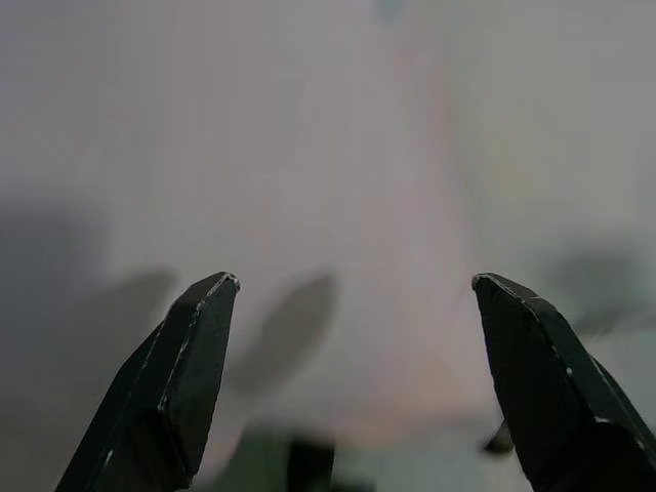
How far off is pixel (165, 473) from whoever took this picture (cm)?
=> Maybe 7.5 centimeters.
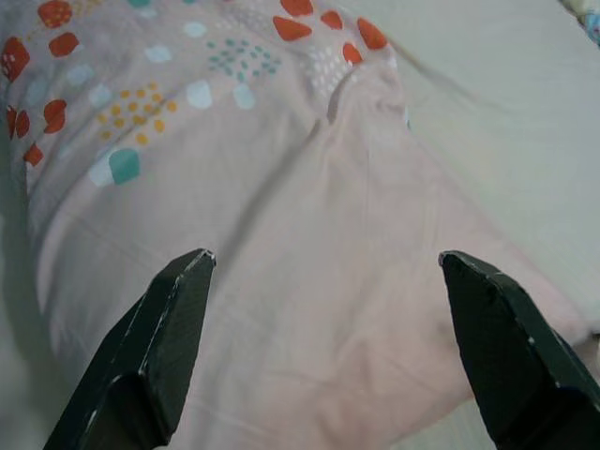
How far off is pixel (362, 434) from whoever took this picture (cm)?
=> Maybe 25.4 centimeters.
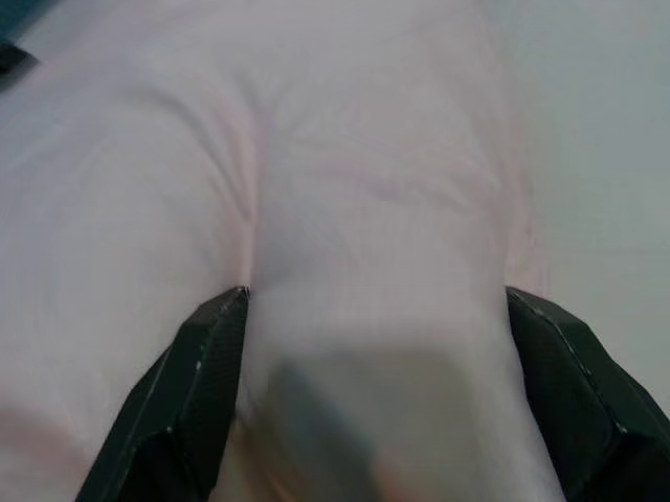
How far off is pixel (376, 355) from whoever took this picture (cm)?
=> Maybe 8.1 centimeters.
